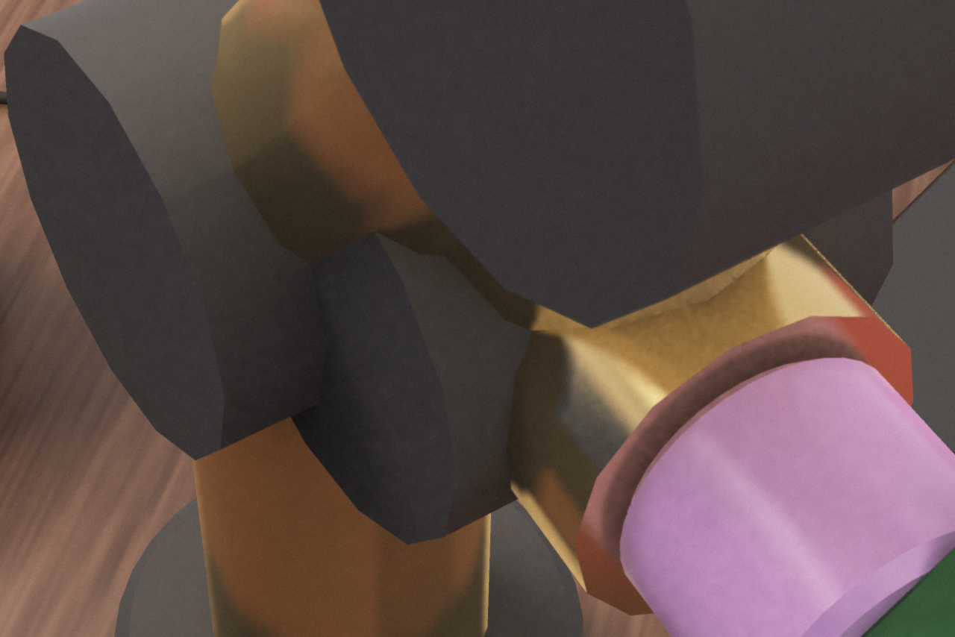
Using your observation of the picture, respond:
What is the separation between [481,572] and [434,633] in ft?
0.07

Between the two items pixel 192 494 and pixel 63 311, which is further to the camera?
pixel 63 311

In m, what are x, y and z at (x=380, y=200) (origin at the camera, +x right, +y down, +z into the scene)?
(-0.015, -0.018, 0.351)

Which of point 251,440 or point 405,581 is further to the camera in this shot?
point 405,581

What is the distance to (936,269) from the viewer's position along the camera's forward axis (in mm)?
681

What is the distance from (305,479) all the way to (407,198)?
0.14 metres

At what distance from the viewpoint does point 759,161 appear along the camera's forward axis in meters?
0.23

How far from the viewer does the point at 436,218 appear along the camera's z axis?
34.7 cm

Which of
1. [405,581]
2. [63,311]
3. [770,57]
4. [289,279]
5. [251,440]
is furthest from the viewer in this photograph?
[63,311]

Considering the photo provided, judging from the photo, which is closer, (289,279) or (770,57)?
(770,57)

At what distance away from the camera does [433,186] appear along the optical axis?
0.933 ft

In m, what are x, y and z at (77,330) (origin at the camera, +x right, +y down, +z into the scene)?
(-0.119, 0.004, 0.670)

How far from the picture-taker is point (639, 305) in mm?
249

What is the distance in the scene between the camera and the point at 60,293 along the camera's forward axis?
680mm

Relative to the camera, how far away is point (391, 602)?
501mm

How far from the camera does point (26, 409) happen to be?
649mm

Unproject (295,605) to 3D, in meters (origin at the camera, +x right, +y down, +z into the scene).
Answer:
(-0.040, 0.063, 0.499)

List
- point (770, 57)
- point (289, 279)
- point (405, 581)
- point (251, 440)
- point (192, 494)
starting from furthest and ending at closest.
1. point (192, 494)
2. point (405, 581)
3. point (251, 440)
4. point (289, 279)
5. point (770, 57)

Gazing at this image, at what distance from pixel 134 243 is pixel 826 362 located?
0.424 ft

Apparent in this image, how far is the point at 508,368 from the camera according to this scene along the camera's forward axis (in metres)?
0.37

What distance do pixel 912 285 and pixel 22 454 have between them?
26.6 centimetres

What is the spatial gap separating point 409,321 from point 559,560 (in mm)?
216
